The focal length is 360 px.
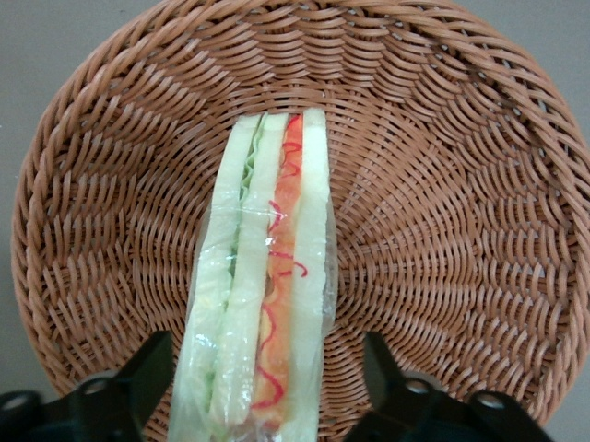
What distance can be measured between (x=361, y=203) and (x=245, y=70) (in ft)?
0.32

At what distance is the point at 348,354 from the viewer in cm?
23.3

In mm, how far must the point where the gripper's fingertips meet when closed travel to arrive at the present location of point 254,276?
46

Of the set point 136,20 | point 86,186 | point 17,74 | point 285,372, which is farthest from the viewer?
point 17,74

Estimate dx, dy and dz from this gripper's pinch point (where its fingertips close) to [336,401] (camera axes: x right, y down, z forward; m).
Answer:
(0.039, 0.066, 0.077)

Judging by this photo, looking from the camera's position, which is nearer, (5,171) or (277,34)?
(277,34)

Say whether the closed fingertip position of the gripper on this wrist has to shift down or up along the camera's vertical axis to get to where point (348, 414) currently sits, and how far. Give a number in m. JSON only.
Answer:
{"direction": "down", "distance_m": 0.075}

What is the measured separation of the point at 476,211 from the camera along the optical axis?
20.9 centimetres

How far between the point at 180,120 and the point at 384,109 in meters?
0.11

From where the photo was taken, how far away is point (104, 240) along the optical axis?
8.25 inches

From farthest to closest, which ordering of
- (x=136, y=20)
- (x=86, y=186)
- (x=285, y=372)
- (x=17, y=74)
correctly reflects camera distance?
1. (x=17, y=74)
2. (x=86, y=186)
3. (x=136, y=20)
4. (x=285, y=372)

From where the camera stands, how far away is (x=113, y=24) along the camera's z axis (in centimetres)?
20.3

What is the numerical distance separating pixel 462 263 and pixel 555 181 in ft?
0.23

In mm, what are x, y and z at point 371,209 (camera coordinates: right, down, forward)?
(43, -10, 208)

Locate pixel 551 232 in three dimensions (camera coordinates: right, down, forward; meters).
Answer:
(0.125, 0.003, 0.174)

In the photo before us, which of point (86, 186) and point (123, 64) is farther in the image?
point (86, 186)

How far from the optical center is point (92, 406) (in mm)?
99

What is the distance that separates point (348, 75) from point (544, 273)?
5.73 inches

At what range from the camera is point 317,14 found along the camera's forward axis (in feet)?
0.50

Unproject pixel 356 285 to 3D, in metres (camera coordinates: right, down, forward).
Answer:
(0.036, 0.037, 0.222)

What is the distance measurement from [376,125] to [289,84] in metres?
0.05

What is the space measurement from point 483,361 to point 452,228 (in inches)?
3.23

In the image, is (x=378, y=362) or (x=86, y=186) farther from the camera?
(x=86, y=186)

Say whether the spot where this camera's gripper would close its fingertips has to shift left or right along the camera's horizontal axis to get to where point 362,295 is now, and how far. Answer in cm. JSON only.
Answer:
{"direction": "right", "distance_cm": 5.3}

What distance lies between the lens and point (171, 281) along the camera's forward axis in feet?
0.74

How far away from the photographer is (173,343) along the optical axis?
9.22 inches

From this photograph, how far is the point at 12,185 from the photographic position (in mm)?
226
